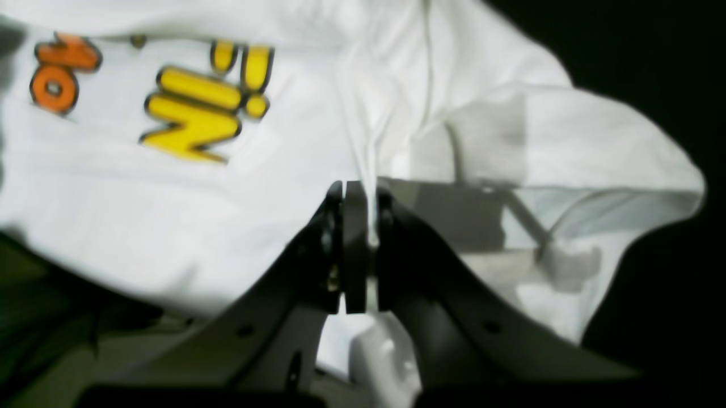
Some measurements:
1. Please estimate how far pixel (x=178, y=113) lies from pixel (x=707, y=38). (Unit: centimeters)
34.0 centimeters.
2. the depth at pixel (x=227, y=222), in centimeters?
19.2 centimeters.
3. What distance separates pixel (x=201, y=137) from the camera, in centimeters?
20.2 centimeters.
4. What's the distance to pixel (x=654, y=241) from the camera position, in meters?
0.201 meters.
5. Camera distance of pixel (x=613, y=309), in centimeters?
20.5 centimeters.
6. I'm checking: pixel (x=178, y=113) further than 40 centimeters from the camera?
No.
